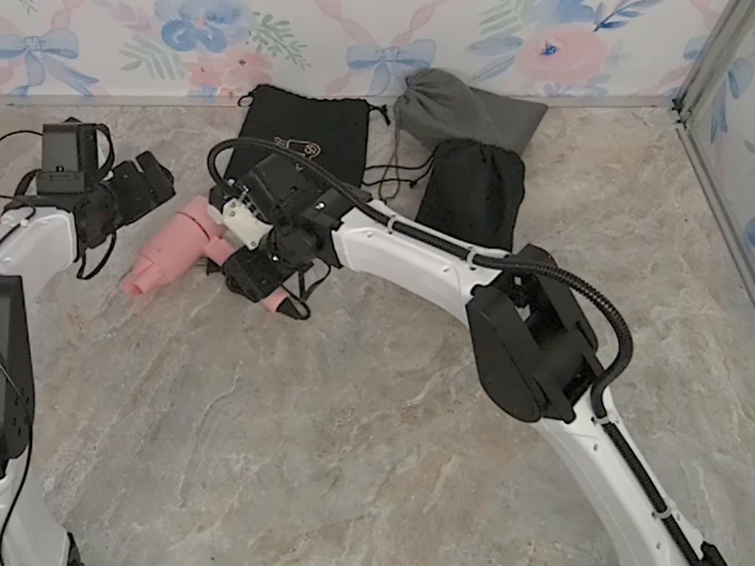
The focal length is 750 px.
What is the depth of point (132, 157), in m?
0.910
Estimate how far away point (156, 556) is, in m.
0.806
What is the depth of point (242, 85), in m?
1.237
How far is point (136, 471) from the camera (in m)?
0.860
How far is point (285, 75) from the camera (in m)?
1.221
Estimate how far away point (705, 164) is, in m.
1.211
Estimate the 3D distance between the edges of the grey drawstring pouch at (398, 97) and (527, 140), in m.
0.207
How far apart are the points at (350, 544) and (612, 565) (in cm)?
28.2
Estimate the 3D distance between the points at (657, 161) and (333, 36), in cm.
54.0
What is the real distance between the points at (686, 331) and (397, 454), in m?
0.424
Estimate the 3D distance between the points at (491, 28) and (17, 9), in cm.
72.3
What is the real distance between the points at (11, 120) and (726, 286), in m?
1.094
